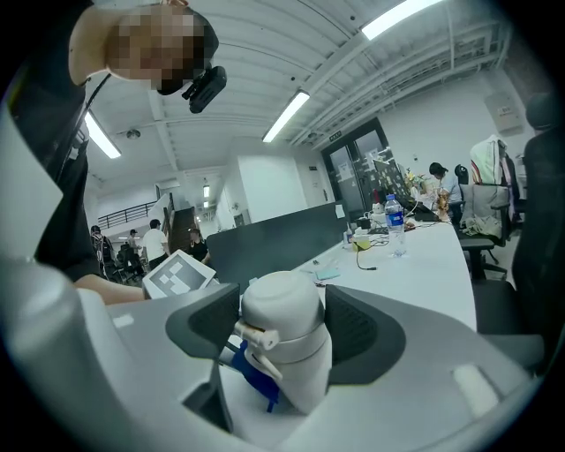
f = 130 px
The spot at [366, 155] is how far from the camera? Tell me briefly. About 2.79m from the camera.
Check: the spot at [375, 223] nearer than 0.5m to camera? no
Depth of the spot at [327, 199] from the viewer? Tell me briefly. Roughly 3.68m from the viewpoint.
